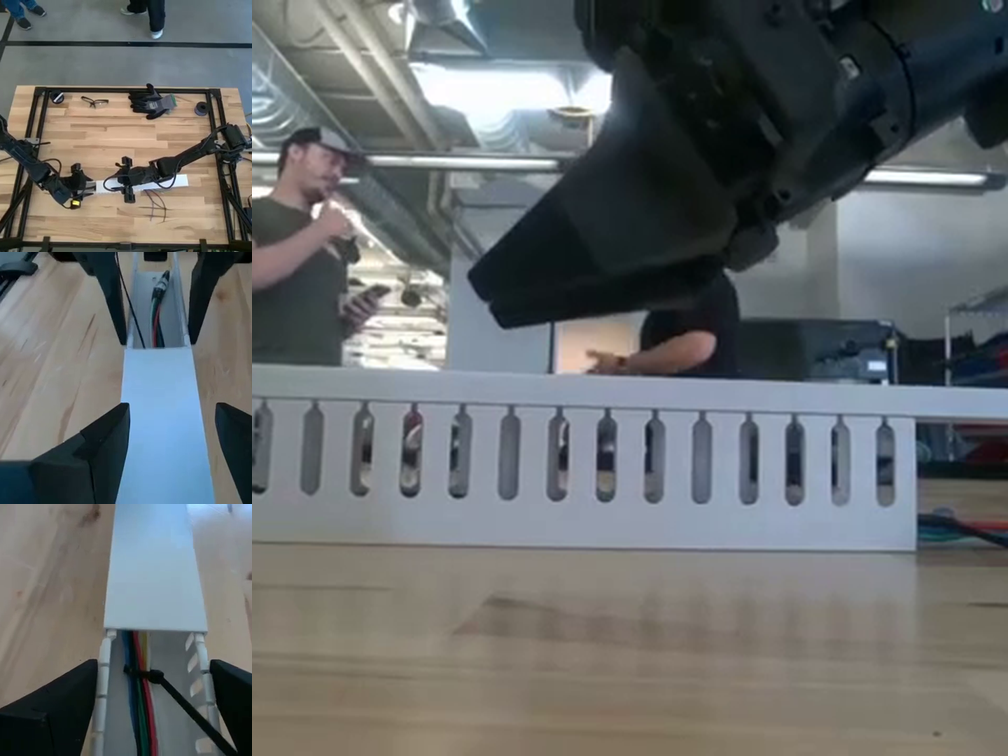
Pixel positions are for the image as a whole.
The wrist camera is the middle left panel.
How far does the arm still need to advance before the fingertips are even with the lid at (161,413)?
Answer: Depth-wise, along the approach, the lid at (161,413) lies in front of the fingers by 26 mm.
